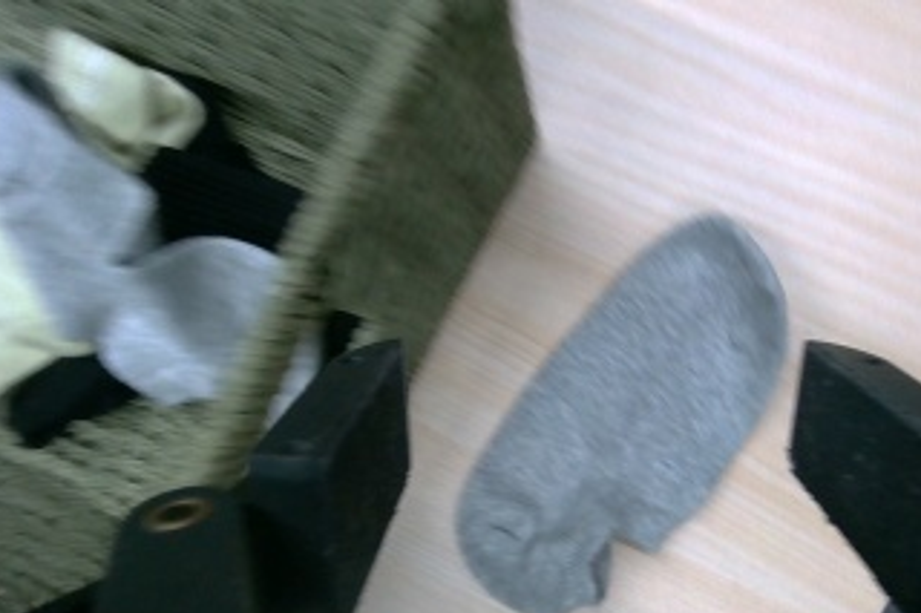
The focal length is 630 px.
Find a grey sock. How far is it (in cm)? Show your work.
Pixel: (634, 412)
Edges: (494, 593), (765, 261)
Size in the image = sqrt((765 - 494)**2 + (593 - 261)**2) = 429 px
Physical size ~ 15.7 cm
Distance = focal length * physical size / size in the image = 630 * 15.7 / 429 = 23.1 cm
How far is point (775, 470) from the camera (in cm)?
23.3
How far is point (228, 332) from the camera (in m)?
0.21
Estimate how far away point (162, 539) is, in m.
0.06
